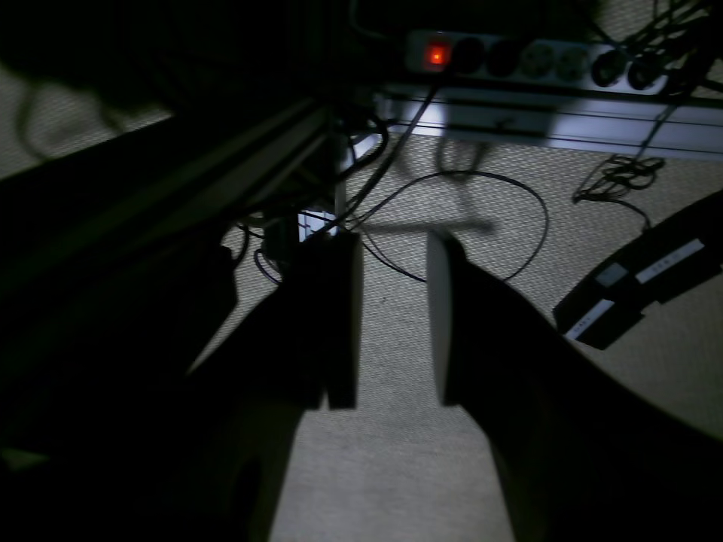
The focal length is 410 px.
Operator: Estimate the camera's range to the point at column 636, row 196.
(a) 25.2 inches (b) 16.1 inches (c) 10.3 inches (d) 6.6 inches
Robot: (a)
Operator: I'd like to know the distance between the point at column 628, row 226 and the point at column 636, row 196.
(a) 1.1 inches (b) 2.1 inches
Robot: (b)
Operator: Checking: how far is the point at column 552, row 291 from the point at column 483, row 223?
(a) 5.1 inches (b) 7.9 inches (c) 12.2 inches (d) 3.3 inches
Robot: (b)
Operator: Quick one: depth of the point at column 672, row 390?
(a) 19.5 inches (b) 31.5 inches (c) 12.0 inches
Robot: (b)
